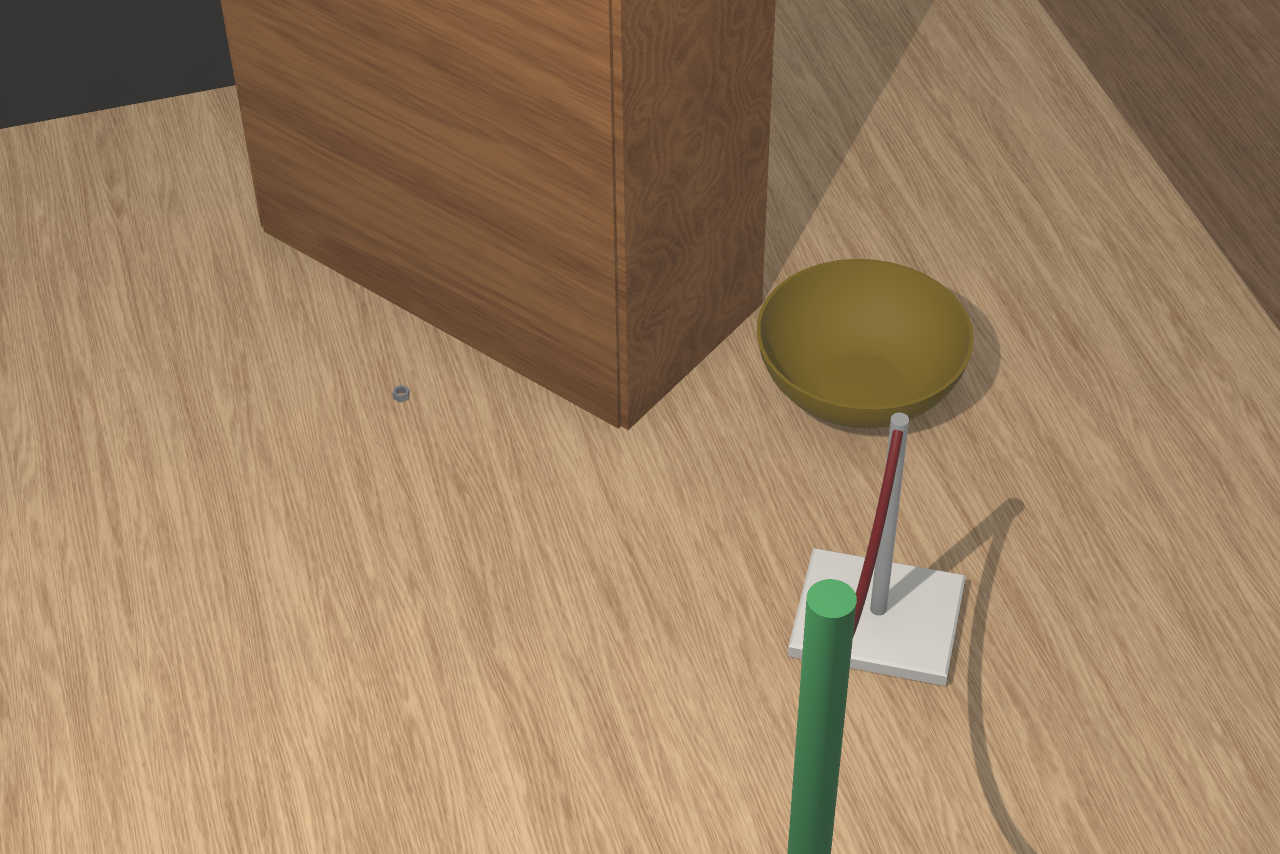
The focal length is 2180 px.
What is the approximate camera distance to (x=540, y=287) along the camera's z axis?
1.741 m

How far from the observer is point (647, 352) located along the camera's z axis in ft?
5.760

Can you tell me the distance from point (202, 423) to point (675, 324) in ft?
1.312

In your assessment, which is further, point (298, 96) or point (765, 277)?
point (765, 277)

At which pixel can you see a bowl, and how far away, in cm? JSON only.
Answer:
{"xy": [864, 341], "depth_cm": 185.2}

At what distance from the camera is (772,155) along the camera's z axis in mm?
2033

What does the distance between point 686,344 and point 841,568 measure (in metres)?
0.253

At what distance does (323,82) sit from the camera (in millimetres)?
1762

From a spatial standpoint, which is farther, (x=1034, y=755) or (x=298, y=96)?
(x=298, y=96)

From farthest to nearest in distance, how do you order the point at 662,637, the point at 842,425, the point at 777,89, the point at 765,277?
the point at 777,89 → the point at 765,277 → the point at 842,425 → the point at 662,637

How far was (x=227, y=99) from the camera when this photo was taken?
2098mm

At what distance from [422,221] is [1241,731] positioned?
75.9 centimetres

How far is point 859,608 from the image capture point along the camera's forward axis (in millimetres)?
1369

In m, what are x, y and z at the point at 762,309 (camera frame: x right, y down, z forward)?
(0.101, -0.097, 1.797)

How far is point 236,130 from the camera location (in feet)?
6.776

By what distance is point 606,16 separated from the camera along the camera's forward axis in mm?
1496

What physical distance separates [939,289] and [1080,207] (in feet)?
0.777

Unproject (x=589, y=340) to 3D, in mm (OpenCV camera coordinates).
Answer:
(-40, -69, 1742)
